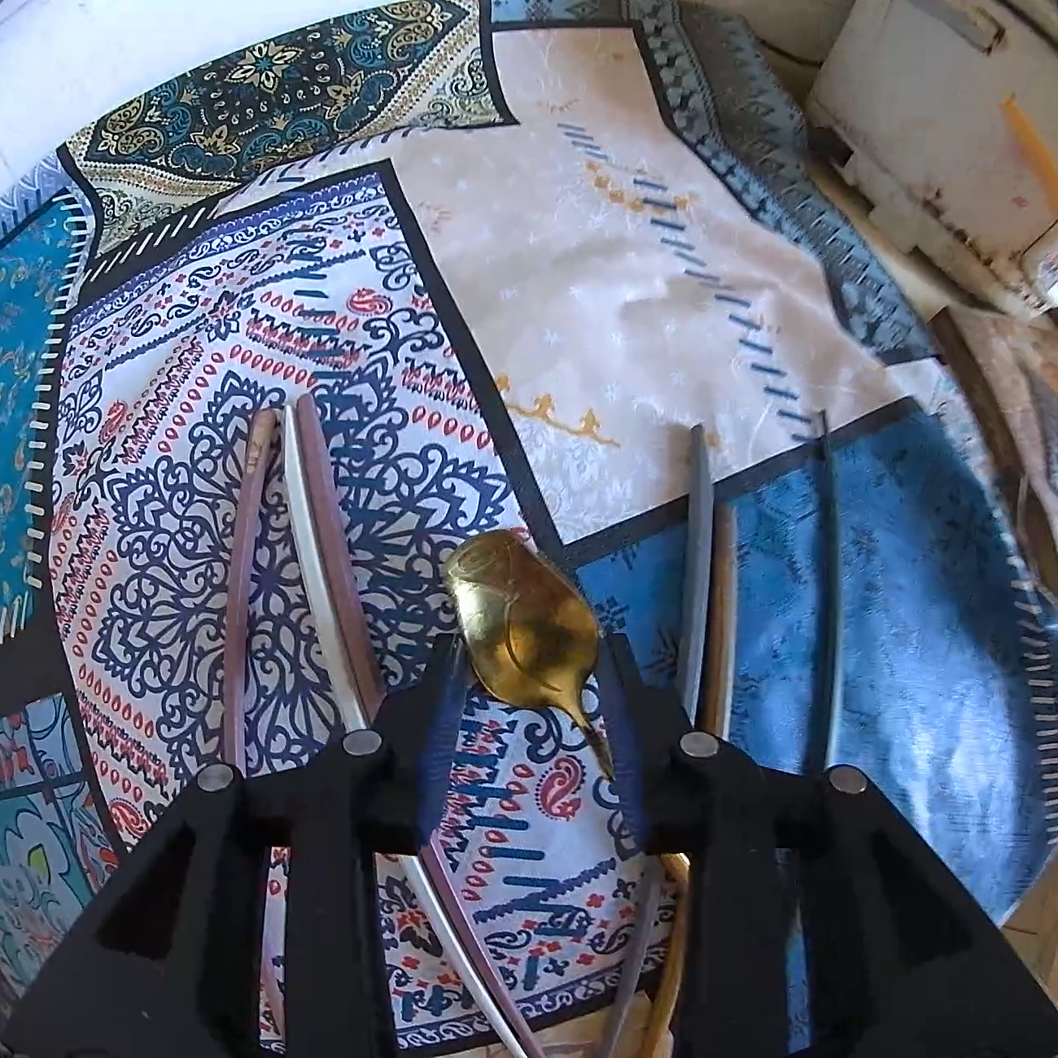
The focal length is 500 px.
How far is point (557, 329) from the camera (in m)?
0.159
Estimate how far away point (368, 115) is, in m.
0.195
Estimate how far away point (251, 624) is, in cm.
12.4
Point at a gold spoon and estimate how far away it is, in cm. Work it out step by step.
Pixel: (527, 626)
Endpoints: (478, 679), (598, 638)
Size in pixels = √((598 - 478)² + (679 - 638)²) = 127 px
Real size ≈ 3.0 cm
Distance from the camera = focal length × real size / size in pixels = 500 × 3.0 / 127 = 11.8 cm
